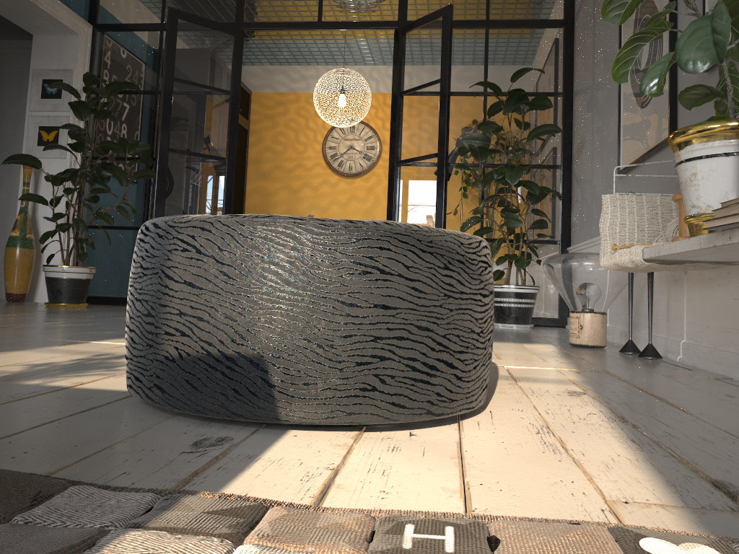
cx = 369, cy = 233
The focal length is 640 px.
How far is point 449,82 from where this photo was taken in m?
4.60

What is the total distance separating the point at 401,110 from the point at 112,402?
4.11m

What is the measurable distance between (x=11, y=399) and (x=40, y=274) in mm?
4487

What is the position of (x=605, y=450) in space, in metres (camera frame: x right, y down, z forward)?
(0.36, 0.33, 0.97)

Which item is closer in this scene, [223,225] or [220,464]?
[220,464]

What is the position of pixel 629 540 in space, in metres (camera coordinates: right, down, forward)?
(0.22, 0.26, 0.54)

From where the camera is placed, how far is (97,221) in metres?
5.30

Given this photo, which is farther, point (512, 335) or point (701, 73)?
point (512, 335)

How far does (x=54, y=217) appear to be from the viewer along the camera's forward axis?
14.8 ft

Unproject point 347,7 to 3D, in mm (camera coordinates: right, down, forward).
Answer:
(-180, -1843, 5208)

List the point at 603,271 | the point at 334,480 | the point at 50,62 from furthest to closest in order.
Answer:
1. the point at 50,62
2. the point at 603,271
3. the point at 334,480

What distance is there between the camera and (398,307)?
1005mm

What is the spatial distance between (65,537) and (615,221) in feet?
7.77

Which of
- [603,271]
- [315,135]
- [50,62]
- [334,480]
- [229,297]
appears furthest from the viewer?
[315,135]

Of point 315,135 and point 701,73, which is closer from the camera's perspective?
point 701,73

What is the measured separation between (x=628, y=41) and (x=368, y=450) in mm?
1347

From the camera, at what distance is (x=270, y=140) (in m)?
7.96

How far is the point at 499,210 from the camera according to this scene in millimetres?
4912

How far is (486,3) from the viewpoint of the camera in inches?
199

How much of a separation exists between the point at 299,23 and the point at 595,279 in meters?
3.47

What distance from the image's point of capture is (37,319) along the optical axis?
10.7 feet

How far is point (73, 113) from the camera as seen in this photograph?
17.2 ft

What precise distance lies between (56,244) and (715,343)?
188 inches
